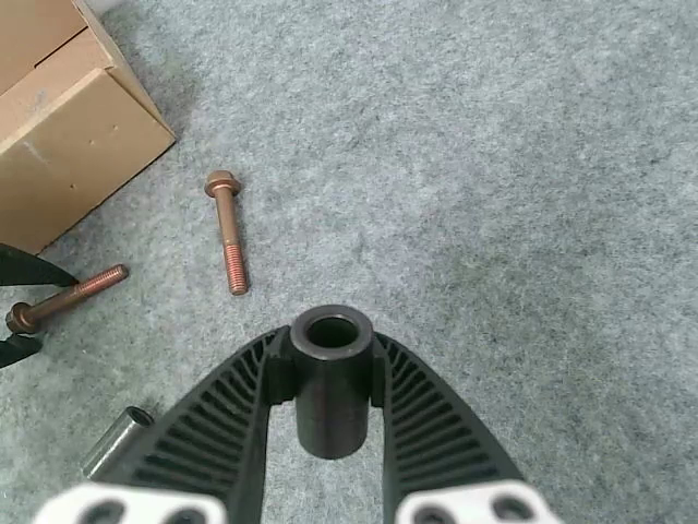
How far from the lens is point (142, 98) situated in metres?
0.296

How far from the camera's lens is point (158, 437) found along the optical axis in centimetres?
8.8

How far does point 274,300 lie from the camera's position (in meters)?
0.263

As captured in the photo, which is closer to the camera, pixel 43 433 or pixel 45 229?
pixel 43 433

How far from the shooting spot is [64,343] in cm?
29.2

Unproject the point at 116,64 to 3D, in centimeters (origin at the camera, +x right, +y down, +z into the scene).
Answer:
(-13.7, -11.1, 27.8)

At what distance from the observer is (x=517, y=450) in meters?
0.202

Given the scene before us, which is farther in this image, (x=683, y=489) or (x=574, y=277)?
(x=574, y=277)

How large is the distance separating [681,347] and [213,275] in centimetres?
23.0

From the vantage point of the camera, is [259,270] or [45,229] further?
[45,229]

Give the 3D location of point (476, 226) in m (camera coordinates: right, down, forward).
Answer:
(0.058, -0.018, 0.245)

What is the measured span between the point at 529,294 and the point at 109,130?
0.838ft

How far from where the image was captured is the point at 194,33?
14.72 inches

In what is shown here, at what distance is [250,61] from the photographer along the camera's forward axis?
34.2cm

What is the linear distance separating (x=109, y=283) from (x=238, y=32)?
200 mm

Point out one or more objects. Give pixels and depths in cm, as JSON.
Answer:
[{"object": "sleeve", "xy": [329, 409], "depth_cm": 12.3}]

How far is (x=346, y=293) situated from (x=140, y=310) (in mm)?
125

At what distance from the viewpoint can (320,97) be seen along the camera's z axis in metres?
0.309
